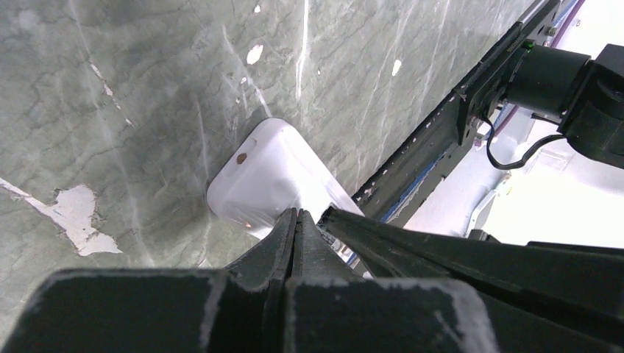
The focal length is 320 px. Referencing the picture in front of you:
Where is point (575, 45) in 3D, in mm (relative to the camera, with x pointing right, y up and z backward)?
(454, 229, -539)

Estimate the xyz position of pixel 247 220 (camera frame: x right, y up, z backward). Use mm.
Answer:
(-28, -18, -139)

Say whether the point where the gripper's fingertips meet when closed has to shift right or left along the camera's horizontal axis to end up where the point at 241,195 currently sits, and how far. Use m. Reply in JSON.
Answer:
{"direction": "left", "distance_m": 0.023}

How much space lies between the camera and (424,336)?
0.030m

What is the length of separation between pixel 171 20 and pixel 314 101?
76 millimetres

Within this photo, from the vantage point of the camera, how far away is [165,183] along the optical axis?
0.387ft

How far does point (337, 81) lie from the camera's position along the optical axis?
0.527ft

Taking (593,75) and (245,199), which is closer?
(245,199)

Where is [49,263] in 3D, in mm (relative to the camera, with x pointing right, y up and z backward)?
(-84, -27, -101)

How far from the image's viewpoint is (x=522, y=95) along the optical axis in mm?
327

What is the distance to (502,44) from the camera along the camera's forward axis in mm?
313

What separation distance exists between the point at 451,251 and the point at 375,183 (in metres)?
0.113

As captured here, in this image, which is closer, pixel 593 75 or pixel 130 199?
pixel 130 199

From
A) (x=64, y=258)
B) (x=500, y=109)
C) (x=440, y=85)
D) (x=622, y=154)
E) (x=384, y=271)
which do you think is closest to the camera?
(x=64, y=258)

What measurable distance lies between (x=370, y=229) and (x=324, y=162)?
51 millimetres

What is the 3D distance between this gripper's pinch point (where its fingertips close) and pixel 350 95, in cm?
7.3

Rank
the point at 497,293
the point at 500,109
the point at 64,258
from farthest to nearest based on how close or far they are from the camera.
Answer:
the point at 500,109, the point at 497,293, the point at 64,258

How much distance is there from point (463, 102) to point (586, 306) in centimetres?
22.9

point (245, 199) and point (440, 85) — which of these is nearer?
point (245, 199)

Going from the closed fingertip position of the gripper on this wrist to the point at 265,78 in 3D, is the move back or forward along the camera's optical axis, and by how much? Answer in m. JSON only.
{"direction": "back", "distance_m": 0.021}

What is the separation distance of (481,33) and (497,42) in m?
0.051

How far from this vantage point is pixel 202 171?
0.127 meters

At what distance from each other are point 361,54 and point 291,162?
0.235 feet

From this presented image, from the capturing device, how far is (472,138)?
1.222 feet

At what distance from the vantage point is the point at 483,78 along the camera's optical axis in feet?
0.989

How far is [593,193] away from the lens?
708mm

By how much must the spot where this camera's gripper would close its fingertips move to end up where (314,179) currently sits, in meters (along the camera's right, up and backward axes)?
(0.008, 0.017, -0.004)
